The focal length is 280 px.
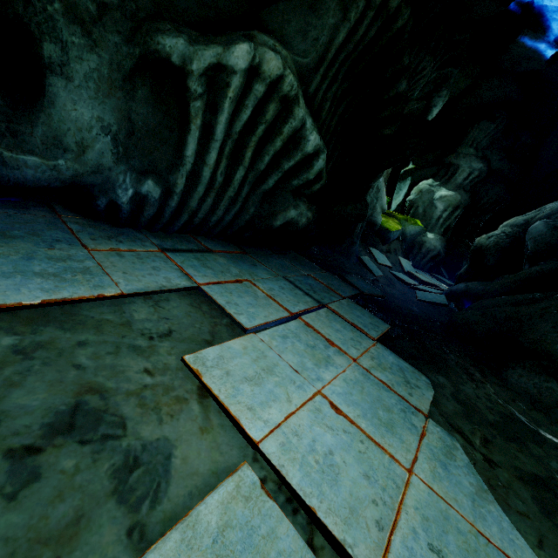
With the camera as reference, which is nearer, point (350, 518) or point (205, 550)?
point (205, 550)

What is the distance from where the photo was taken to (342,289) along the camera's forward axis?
4910 millimetres

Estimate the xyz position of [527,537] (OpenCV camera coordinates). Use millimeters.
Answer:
(1616, 1678, 1812)

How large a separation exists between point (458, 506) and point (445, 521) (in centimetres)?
21

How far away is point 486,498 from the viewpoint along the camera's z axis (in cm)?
197

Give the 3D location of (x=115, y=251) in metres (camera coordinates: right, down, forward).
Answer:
(-1.74, -0.29, 2.96)

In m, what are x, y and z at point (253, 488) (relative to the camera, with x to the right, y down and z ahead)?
(-0.13, 1.06, 1.42)

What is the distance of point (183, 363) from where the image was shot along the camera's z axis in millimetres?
2016

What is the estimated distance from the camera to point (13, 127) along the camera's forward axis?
96.0 inches

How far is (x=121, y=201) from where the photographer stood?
3088mm

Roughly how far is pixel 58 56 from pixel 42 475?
324 centimetres

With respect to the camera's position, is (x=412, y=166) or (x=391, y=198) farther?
(x=391, y=198)

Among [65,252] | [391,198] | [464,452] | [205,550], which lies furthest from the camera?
[391,198]

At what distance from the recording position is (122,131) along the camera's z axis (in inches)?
118

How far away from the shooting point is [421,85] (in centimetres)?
775

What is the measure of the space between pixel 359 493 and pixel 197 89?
375 cm

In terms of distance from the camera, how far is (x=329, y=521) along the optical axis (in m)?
1.44

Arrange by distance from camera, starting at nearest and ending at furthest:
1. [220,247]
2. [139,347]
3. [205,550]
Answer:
[205,550]
[139,347]
[220,247]

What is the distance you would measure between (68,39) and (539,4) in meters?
10.7

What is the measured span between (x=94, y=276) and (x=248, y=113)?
245 centimetres

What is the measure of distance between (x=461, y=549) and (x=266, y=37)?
447cm

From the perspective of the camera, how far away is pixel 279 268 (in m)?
4.66
